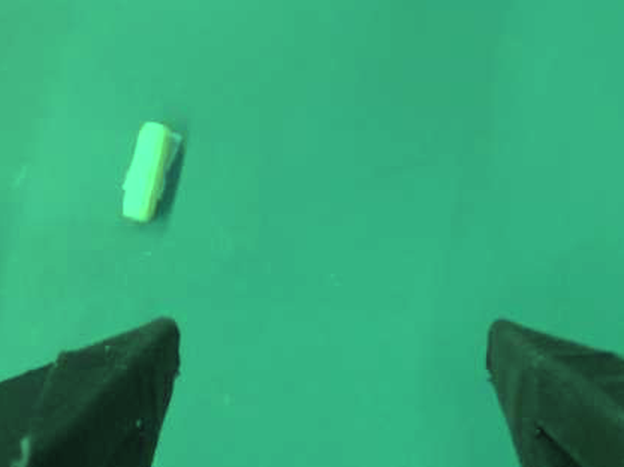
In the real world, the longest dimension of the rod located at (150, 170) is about 25 mm.
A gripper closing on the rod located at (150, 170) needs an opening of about 13 mm.
